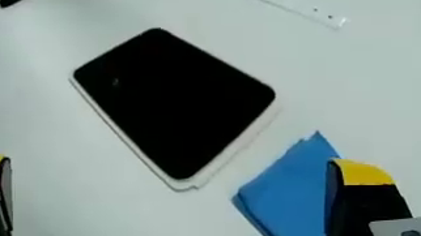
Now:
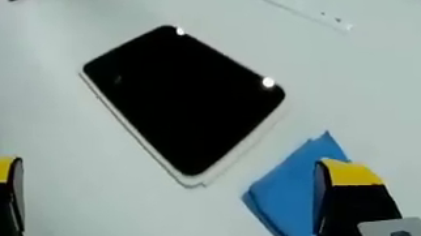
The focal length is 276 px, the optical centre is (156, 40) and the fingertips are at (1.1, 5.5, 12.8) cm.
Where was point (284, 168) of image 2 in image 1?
[275, 170]
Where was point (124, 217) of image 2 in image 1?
[116, 221]
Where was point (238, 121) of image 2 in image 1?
[229, 123]
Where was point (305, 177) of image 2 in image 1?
[299, 178]
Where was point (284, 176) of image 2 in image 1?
[275, 177]
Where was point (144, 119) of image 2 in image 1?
[134, 124]
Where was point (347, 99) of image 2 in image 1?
[339, 97]
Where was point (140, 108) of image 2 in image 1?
[130, 113]
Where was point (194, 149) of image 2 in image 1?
[184, 153]
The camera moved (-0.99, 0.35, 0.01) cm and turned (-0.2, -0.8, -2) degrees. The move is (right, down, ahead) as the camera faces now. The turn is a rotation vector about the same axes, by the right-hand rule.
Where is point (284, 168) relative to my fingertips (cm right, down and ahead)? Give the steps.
Same point in image 1: (275, 170)
Lens distortion: too large to triangulate
Depth by eye ≈ 20.8 cm
Right of the camera ≈ 11.4 cm
Down from the camera ≈ 11.5 cm
Offset = (right, down, depth) − fingertips = (11.4, 11.5, 20.8) − (1.1, 5.5, 12.8) = (10.3, 6.0, 8.0) cm
If I closed now, would that point be between the fingertips? no
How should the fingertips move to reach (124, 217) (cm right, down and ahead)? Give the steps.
Same point in image 1: (116, 221)
Lens distortion: too large to triangulate
Depth by eye ≈ 19.8 cm
Right of the camera ≈ -2.7 cm
Down from the camera ≈ 15.0 cm
Offset = (right, down, depth) − fingertips = (-2.7, 15.0, 19.8) − (1.1, 5.5, 12.8) = (-3.8, 9.5, 7.0) cm
If I closed now, would that point be between the fingertips? no
